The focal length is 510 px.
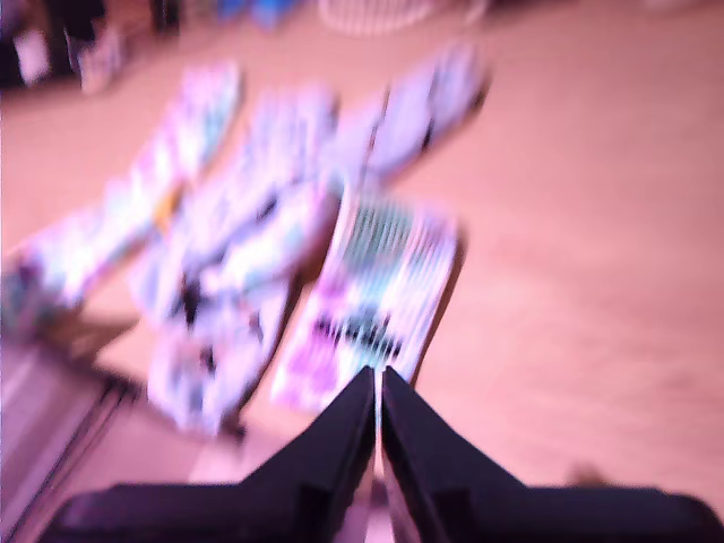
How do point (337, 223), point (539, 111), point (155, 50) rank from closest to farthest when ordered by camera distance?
point (337, 223) < point (539, 111) < point (155, 50)

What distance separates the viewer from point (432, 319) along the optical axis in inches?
11.51

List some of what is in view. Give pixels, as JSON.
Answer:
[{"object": "tie-dye sock", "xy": [373, 294]}]

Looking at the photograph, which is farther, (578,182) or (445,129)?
(445,129)

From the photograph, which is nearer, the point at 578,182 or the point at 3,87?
the point at 578,182

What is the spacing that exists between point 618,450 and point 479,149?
0.712 feet

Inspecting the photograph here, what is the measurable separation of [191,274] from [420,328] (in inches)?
6.07

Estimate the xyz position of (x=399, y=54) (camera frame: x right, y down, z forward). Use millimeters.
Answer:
(28, -200, 469)

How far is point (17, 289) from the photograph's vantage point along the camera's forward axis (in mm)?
396

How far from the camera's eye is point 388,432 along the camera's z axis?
107 mm

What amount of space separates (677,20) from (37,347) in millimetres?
539

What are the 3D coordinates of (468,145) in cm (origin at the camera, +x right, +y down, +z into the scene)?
(7.1, -9.3, 36.9)

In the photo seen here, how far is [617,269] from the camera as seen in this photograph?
274 millimetres

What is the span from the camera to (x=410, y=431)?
0.310 ft

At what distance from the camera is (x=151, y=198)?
44.1cm

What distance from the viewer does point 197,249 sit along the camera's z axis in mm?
339

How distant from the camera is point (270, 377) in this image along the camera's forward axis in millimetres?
307

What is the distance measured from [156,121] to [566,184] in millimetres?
425
